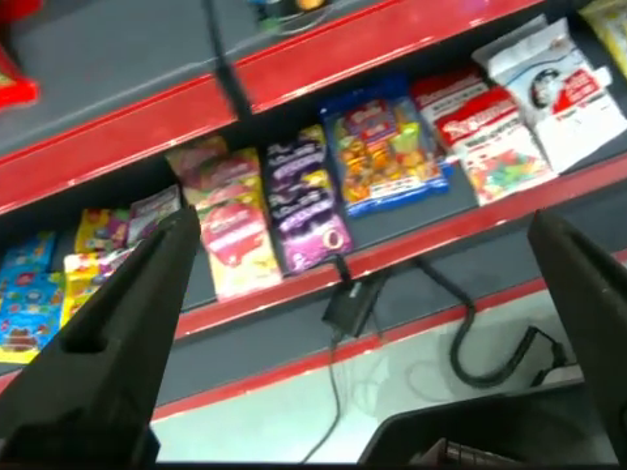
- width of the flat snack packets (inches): 4.8
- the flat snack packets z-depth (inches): 28.1
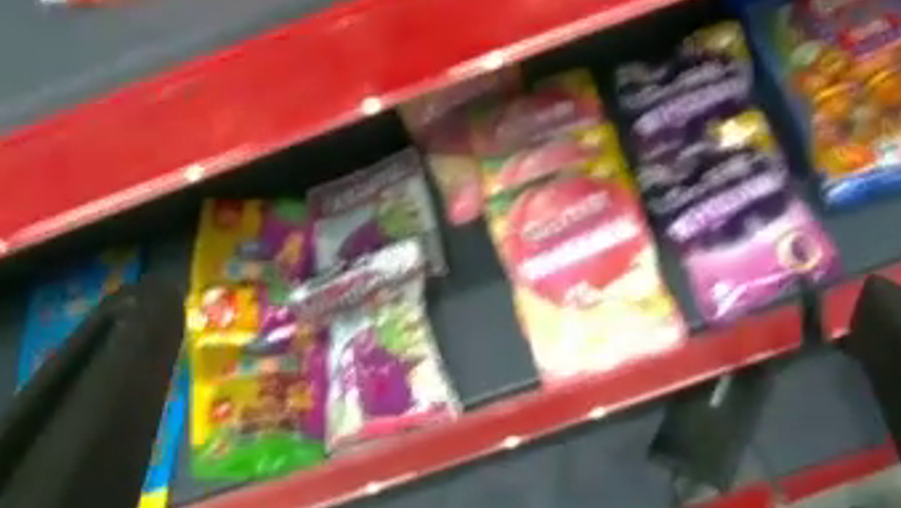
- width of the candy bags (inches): 4.5
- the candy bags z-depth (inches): 26.4
